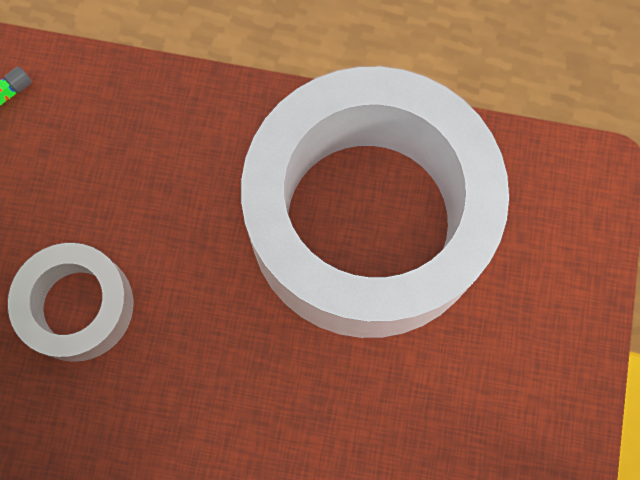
<question>camera to point (244,130) longer than camera to point (246,182)? (yes/no)</question>
<answer>Yes.</answer>
<question>What is the true 3D distance from point (480,174) to point (246,182)? No need to be exact.</question>
<answer>98 mm.</answer>
<question>What's the straight distance from point (429,153) over to point (249,386)? No need to be exact.</question>
<answer>134 mm.</answer>
<question>Depth of point (249,386) from the viewer? No need to be exact.</question>
<answer>362 mm.</answer>
<question>What's the camera depth reading for point (39,340)? No need to be exact.</question>
<answer>348 mm.</answer>
<question>Please estimate how far point (39,340) lies from point (553,469). No need to be exact.</question>
<answer>231 mm.</answer>
